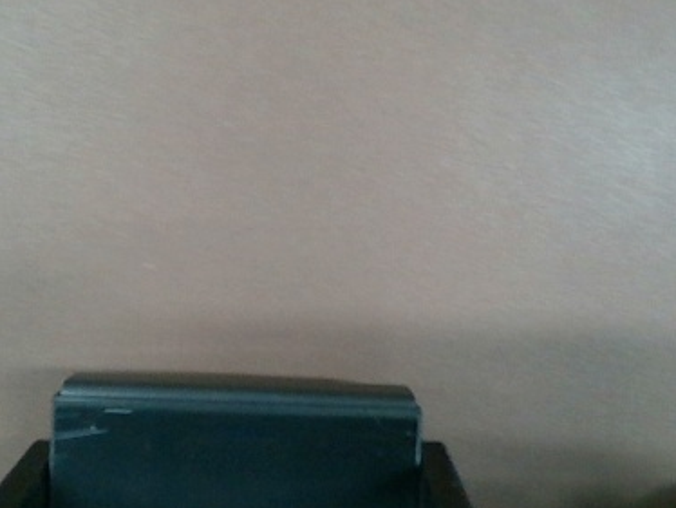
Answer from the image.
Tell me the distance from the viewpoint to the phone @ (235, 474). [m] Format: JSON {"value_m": 0.143}
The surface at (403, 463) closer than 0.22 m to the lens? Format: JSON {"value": true}
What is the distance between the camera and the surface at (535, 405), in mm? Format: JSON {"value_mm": 172}
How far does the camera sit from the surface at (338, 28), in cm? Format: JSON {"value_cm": 16.1}
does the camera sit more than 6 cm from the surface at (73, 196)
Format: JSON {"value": true}
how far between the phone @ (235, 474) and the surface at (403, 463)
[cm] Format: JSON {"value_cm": 3.4}
